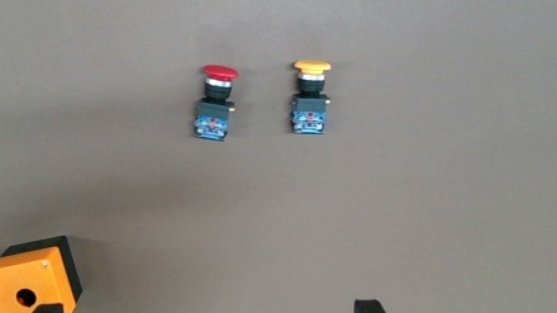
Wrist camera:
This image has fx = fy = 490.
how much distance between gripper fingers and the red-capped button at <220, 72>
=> Approx. 373 mm
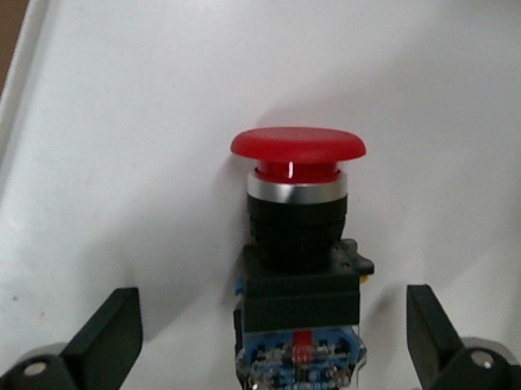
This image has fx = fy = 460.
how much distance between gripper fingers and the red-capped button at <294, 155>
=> Approx. 68 mm
